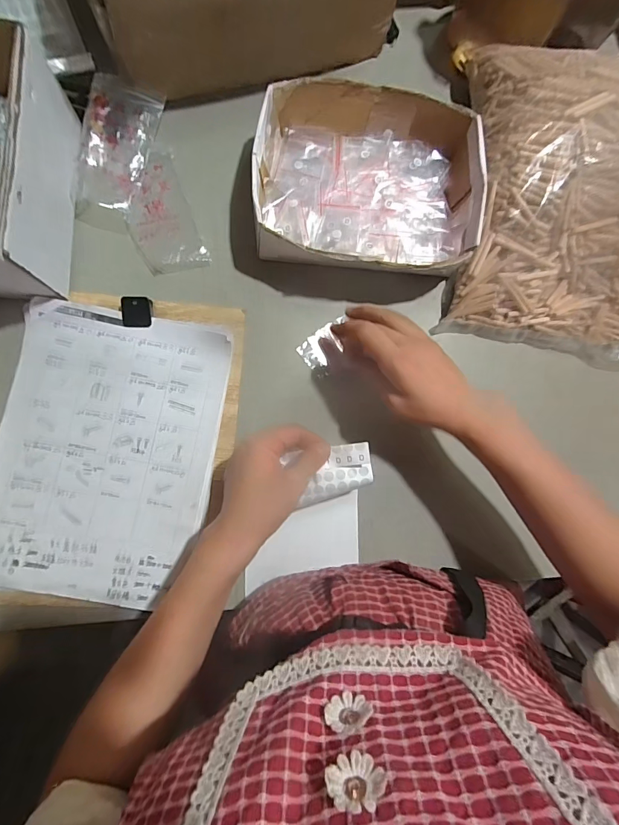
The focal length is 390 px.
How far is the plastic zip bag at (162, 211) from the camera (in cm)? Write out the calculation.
Edges: (156, 148), (201, 267)
Physical size ≈ 13.9 cm
Apparent size = √((201 - 156)² + (267 - 148)²) = 127 px
Depth = focal length × physical size / apparent size = 390 × 13.9 / 127 = 42.7 cm
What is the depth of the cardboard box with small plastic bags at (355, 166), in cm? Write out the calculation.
Edges: (251, 178), (487, 178)
Physical size ≈ 25.9 cm
Apparent size = 487 - 251 = 236 px
Depth = focal length × physical size / apparent size = 390 × 25.9 / 236 = 42.8 cm
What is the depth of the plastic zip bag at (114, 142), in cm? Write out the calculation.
Edges: (129, 87), (93, 225)
Physical size ≈ 15.1 cm
Apparent size = √((129 - 93)² + (225 - 87)²) = 143 px
Depth = focal length × physical size / apparent size = 390 × 15.1 / 143 = 41.2 cm
